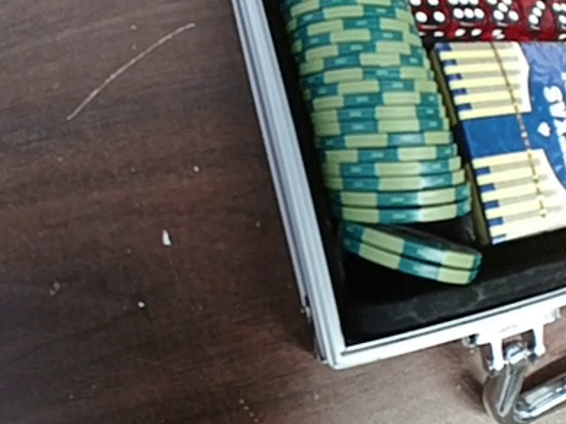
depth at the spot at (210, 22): 0.166 metres
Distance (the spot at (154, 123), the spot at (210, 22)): 0.044 metres
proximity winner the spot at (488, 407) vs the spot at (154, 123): the spot at (488, 407)
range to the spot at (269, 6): 0.142 metres
